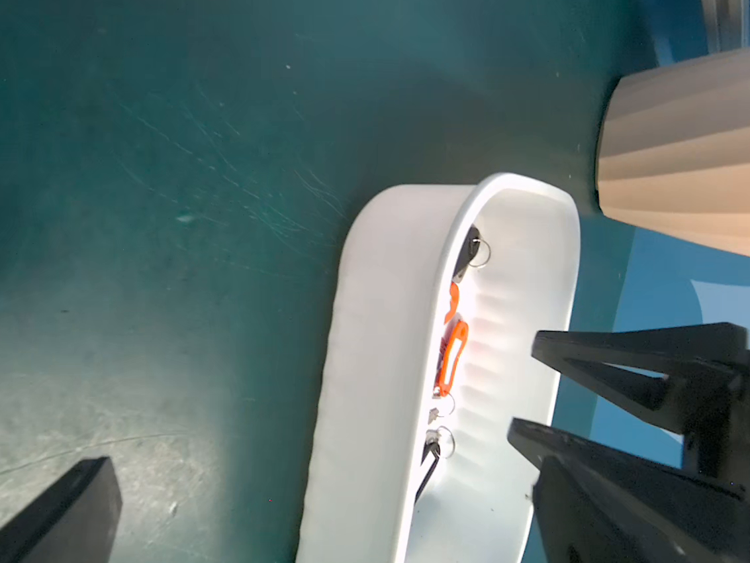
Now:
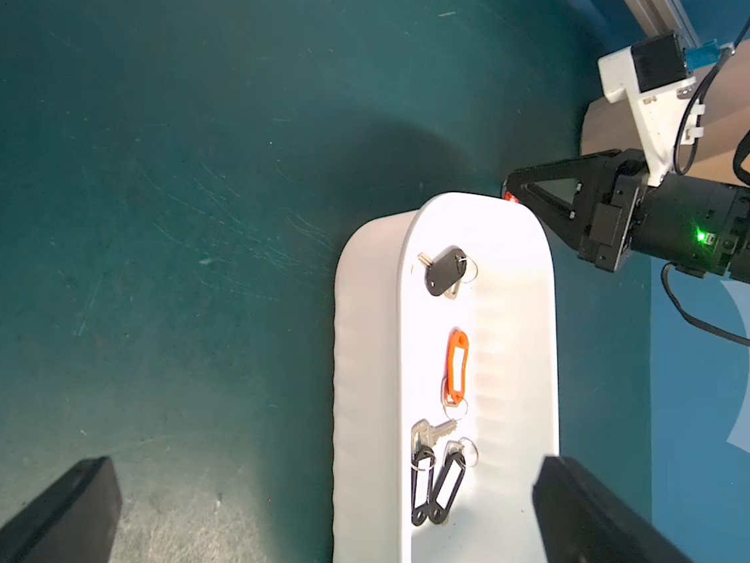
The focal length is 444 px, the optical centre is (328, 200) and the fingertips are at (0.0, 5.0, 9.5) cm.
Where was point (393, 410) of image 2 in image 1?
[406, 421]
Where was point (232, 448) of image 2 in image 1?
[195, 449]
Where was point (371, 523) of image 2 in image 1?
[347, 532]
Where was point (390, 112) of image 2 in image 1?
[429, 51]
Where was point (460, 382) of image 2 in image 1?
[450, 373]
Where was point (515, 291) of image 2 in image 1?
[532, 286]
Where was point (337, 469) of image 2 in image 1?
[313, 470]
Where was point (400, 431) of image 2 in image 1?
[412, 442]
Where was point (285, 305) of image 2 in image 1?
[279, 281]
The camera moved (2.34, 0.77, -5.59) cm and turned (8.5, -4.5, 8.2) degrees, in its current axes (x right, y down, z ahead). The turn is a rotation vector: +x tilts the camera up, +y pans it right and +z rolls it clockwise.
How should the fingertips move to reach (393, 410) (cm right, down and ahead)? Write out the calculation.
Match in image 1: (406, 421)
Lens distortion: small
Without the rotation = (406, 421) rotated by (-8.5, 4.5, -8.2) degrees = (491, 498)
Shift in x = 491 - 393 = 98 px
Pixels from centre = 491 - 328 = 163 px
Depth = (focal length × move right - pixels from centre × move ahead) / shift = (444 × 2.34 - 163 × (-5.59)) / 98 = (1038.96 - (-911.17)) / 98 = 1950.13 / 98 = 19.9 cm
Right of the camera ≈ 2.9 cm
Down from the camera ≈ 8.8 cm
Offset = (right, down, depth) - fingertips = (2.9, 8.8, 19.9) - (0.0, 5.0, 9.5) = (2.9, 3.8, 10.4) cm
Between the fingers? no
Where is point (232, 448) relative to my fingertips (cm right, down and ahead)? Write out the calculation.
Match in image 1: (195, 449)
Lens distortion: small
Without the rotation = (195, 449) rotated by (-8.5, 4.5, -8.2) degrees = (265, 554)
Shift in y = 554 - 448 = 106 px
Pixels from centre = 554 - 200 = 354 px
Depth = (focal length × move down - pixels from centre × move ahead) / shift = (444 × 0.77 - 354 × (-5.59)) / 106 = (341.88 - (-1978.86)) / 106 = 2320.74 / 106 = 21.9 cm
Right of the camera ≈ -4.7 cm
Down from the camera ≈ 11.4 cm
Offset = (right, down, depth) - fingertips = (-4.7, 11.4, 21.9) - (0.0, 5.0, 9.5) = (-4.7, 6.4, 12.4) cm
Between the fingers? no
